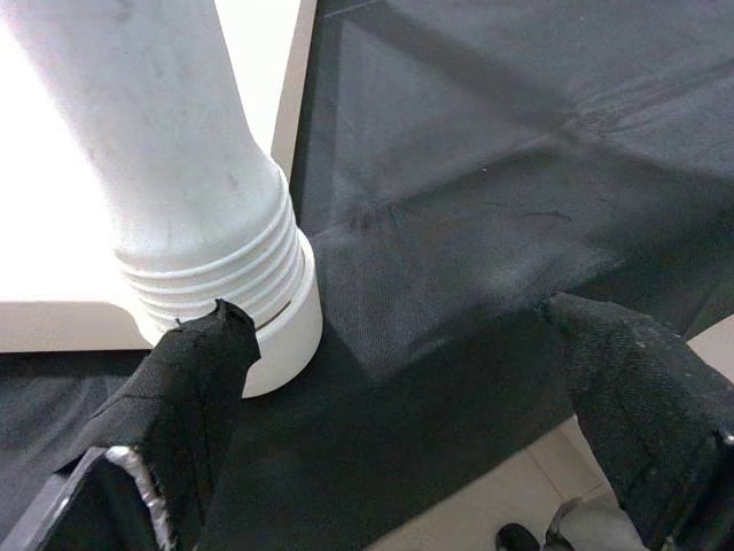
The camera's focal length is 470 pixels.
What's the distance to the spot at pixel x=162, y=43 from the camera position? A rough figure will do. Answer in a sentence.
Measured from the camera, the spot at pixel x=162, y=43 is 8 cm away.
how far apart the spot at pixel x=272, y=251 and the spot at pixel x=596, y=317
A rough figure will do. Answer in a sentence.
The direct distance between the spot at pixel x=272, y=251 and the spot at pixel x=596, y=317 works out to 7 cm.
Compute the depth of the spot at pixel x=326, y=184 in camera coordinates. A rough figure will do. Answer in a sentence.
The spot at pixel x=326, y=184 has a depth from the camera of 23 cm.
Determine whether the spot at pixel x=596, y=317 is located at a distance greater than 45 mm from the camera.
Yes
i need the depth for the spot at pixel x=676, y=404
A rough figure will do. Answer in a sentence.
In camera coordinates, the spot at pixel x=676, y=404 has a depth of 7 cm.
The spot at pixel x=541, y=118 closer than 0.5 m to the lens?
Yes
